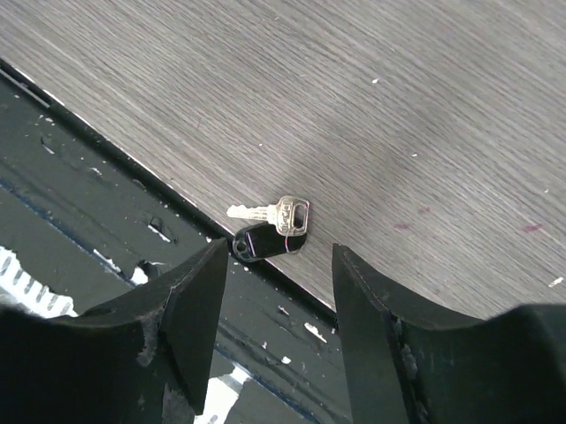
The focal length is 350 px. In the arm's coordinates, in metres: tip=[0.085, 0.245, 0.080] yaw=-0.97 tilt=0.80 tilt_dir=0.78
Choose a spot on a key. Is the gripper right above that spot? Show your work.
Key: at (287, 215)
Where the gripper would land: (299, 231)
Offset right in the image ≈ -0.007 m
Offset up in the image ≈ 0.009 m
Image right, in the arm's axes = (cos(yaw), sin(yaw)) = (cos(-0.97), sin(-0.97)) = (0.565, -0.825)
Image up, in the arm's axes = (-sin(yaw), cos(yaw)) = (0.825, 0.565)
Move = offset right × image right + offset up × image up = -0.007 × (0.565, -0.825) + 0.009 × (0.825, 0.565) = (0.003, 0.011) m
Goal = tip + move = (0.085, 0.245) + (0.003, 0.011) = (0.088, 0.256) m
Length of the move = √(0.003² + 0.011²) = 0.011 m
Lined up (within 0.02 m)? 0.011 < 0.02, so yes
